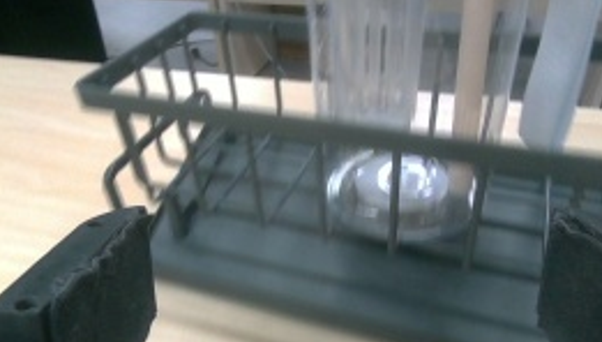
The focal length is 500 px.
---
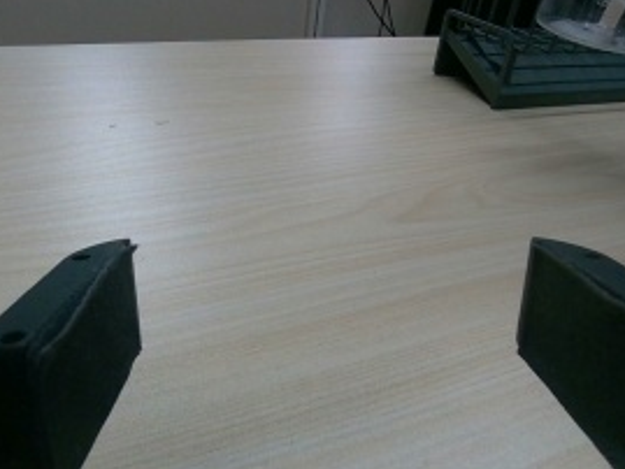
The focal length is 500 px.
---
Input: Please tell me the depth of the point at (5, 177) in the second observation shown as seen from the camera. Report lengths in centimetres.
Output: 26
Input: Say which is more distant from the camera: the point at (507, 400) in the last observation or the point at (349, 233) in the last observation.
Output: point at (349, 233) in the last observation
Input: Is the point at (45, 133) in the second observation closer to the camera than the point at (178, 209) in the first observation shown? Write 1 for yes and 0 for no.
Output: 0
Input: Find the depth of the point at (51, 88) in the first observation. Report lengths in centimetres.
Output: 44
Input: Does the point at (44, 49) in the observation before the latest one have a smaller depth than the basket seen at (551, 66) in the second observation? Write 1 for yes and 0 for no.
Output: 0
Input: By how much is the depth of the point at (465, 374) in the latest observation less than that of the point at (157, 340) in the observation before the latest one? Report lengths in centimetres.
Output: 3
